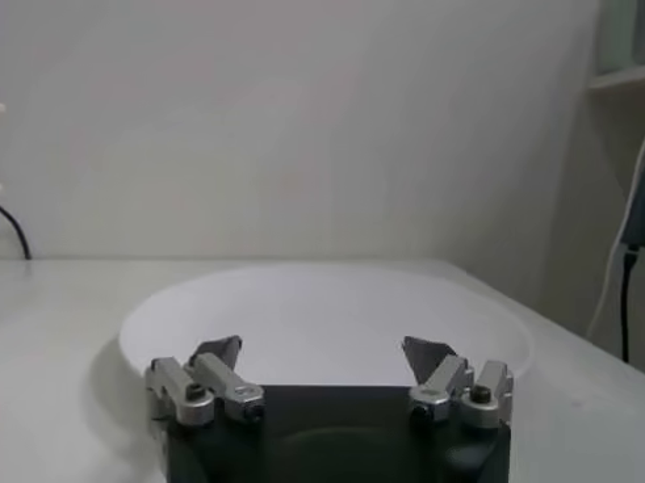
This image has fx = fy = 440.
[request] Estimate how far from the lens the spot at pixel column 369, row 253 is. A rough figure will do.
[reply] 0.71 m
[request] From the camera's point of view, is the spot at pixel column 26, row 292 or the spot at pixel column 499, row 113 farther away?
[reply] the spot at pixel column 499, row 113
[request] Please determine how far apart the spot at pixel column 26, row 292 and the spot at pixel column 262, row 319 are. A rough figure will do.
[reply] 0.28 m
